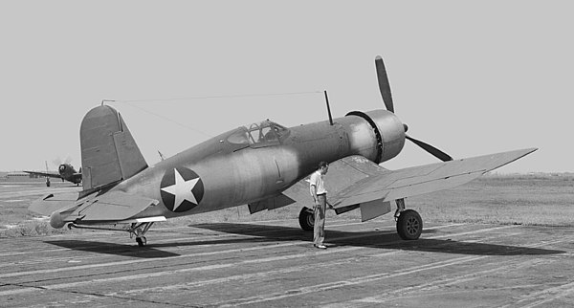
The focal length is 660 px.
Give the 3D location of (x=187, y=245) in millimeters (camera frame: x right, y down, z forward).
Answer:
(-2506, 2313, 16797)

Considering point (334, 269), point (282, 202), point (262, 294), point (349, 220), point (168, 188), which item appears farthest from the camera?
point (349, 220)

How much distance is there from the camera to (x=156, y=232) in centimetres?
2053

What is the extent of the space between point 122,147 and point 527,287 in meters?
9.81

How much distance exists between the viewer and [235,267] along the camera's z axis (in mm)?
12773

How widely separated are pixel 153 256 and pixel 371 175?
7063mm

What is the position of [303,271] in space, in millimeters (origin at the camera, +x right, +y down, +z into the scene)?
(308, 2158, 12219)

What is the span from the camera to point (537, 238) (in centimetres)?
1780

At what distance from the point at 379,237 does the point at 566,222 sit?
29.1 ft

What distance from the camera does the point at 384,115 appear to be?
2120 centimetres

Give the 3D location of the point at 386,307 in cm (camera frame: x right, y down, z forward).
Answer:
(132, 202, 875)

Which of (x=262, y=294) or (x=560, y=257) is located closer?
(x=262, y=294)

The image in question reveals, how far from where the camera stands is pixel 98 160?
15820 millimetres

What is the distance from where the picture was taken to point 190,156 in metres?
16.1

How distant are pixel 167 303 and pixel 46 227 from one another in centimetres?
1484

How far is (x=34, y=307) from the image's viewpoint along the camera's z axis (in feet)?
29.0

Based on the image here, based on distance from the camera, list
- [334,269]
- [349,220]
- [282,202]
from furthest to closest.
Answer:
[349,220]
[282,202]
[334,269]

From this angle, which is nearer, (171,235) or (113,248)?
(113,248)

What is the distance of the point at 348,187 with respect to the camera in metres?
18.1

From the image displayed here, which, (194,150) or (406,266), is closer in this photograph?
(406,266)

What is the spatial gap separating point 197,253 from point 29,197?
43518 millimetres

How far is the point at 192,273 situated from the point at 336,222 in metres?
13.2

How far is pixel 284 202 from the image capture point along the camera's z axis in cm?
1895
